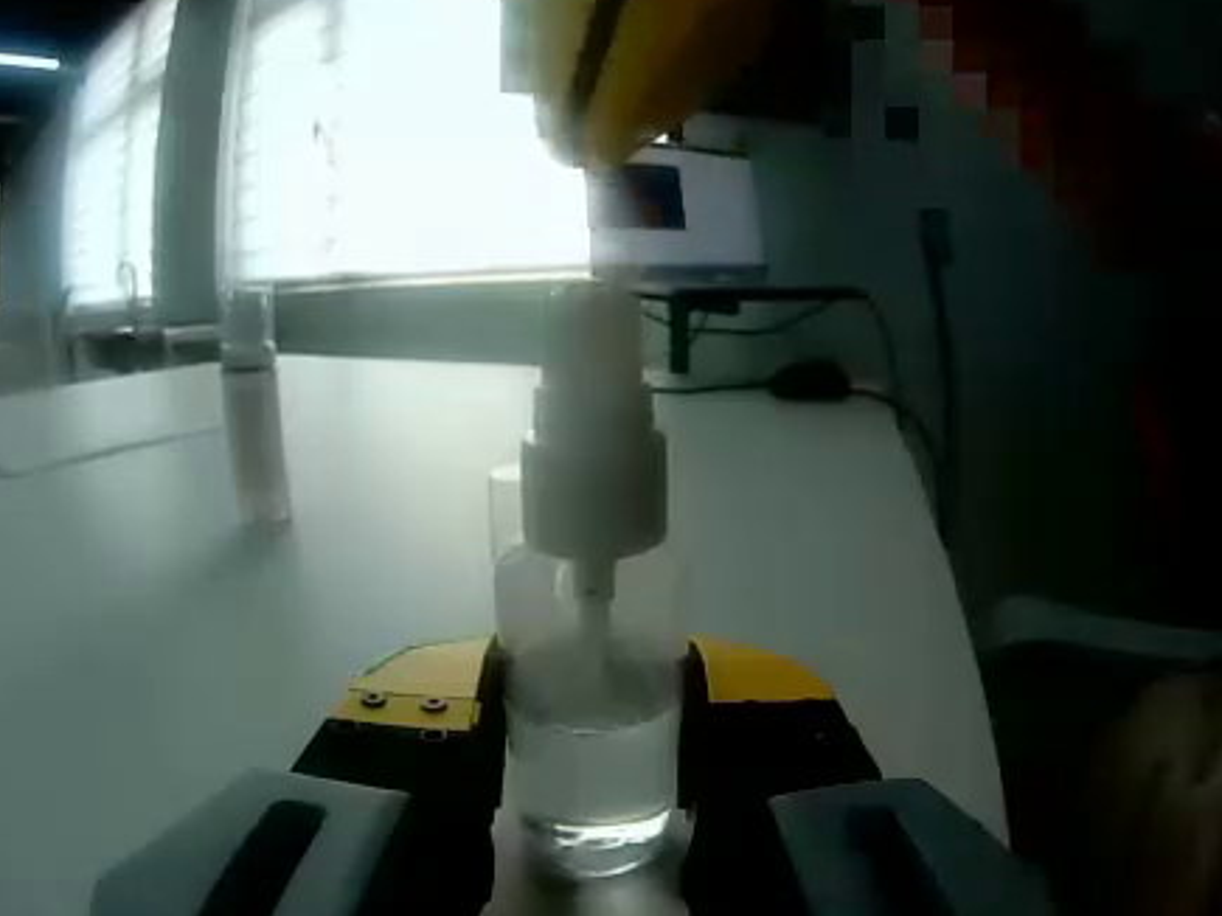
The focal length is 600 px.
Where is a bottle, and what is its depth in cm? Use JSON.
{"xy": [585, 568], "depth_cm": 8.5}
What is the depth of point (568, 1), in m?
0.083
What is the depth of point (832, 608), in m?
0.204
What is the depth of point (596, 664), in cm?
8.5
